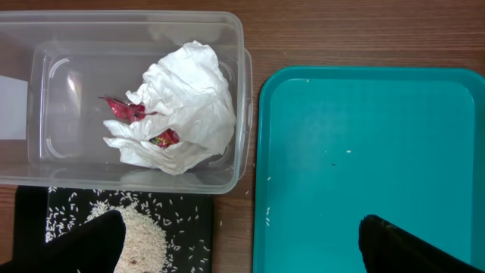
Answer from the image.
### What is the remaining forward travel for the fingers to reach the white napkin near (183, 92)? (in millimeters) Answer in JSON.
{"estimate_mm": 246}

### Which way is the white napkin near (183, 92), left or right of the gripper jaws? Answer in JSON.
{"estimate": "left"}

